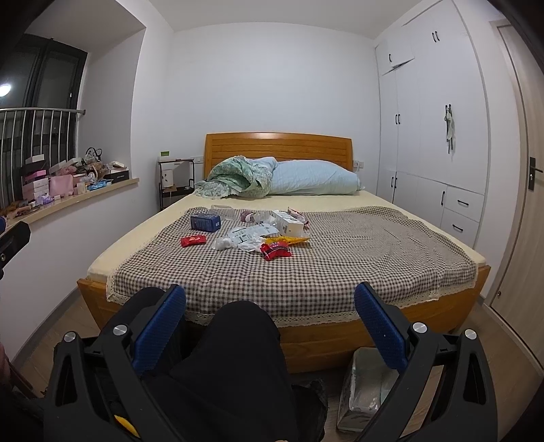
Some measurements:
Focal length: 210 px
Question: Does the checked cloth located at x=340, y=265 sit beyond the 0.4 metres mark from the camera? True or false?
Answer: True.

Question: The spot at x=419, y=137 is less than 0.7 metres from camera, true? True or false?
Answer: False.

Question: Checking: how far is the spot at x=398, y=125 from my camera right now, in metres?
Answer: Around 1.83 metres.

